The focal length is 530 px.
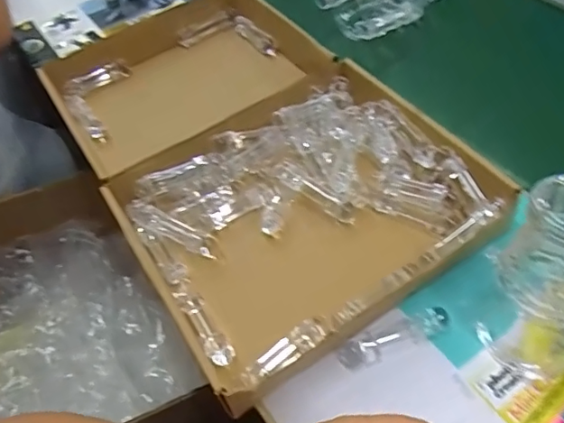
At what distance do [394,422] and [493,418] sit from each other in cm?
17.2

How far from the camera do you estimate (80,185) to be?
0.827 metres

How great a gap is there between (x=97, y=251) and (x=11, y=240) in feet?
0.481

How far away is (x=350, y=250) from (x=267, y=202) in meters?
0.101

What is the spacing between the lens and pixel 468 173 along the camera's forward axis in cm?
51.4

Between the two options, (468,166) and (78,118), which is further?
(78,118)

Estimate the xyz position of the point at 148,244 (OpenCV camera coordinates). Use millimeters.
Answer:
(-139, 35, 560)

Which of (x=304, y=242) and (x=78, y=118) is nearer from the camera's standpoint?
(x=304, y=242)

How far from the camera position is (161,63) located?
80.3 cm

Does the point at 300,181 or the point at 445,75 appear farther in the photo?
the point at 445,75

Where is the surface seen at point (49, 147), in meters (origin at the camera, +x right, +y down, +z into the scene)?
(-0.412, -0.113, 0.961)

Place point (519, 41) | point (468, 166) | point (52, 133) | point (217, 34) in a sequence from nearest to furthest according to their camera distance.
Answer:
point (468, 166), point (519, 41), point (217, 34), point (52, 133)

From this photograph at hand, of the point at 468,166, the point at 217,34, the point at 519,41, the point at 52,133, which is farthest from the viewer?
the point at 52,133

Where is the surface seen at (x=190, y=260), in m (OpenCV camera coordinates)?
(-0.092, 0.049, 0.541)

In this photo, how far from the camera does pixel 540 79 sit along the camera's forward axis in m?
0.732

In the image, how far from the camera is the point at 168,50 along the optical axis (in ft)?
2.615

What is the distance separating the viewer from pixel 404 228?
52.9 centimetres

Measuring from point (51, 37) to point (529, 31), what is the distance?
745 mm

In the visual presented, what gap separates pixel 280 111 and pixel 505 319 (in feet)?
1.068

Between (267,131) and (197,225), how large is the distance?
135 millimetres

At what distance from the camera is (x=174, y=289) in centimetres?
50.0

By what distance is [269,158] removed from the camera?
0.588m

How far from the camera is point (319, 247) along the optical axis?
1.774 ft
